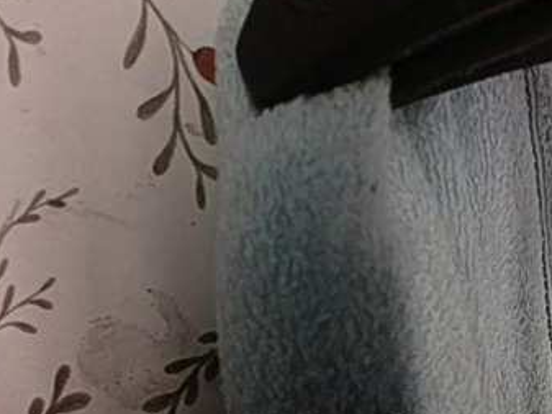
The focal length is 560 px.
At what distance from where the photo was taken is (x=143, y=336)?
0.335 ft

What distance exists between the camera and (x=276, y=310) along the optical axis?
81 mm

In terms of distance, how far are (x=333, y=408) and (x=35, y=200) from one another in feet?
0.20

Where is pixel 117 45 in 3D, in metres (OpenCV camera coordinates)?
(-0.032, -0.031, 0.104)

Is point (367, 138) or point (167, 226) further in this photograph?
point (167, 226)

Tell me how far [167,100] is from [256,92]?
28 mm

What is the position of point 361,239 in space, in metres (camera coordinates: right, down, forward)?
(0.013, 0.005, 0.082)

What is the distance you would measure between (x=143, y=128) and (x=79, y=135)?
0.01 metres

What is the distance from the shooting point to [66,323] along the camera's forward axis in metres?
0.10

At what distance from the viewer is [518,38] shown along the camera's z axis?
2.75 inches

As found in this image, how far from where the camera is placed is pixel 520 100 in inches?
5.80

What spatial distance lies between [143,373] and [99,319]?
13 mm

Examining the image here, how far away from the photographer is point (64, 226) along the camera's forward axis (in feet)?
0.32

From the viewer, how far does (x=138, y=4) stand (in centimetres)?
10.6

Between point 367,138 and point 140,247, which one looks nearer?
point 367,138

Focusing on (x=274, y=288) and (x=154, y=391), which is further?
(x=154, y=391)

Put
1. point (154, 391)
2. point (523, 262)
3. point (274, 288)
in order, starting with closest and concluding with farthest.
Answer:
1. point (274, 288)
2. point (154, 391)
3. point (523, 262)

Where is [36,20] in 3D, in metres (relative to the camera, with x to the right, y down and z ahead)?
(-0.047, -0.034, 0.096)

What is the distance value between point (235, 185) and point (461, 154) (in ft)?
0.22

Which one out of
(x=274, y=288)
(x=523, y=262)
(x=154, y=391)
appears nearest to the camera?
(x=274, y=288)

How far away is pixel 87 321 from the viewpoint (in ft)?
0.32

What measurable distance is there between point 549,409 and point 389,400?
0.286ft

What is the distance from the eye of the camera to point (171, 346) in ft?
0.34
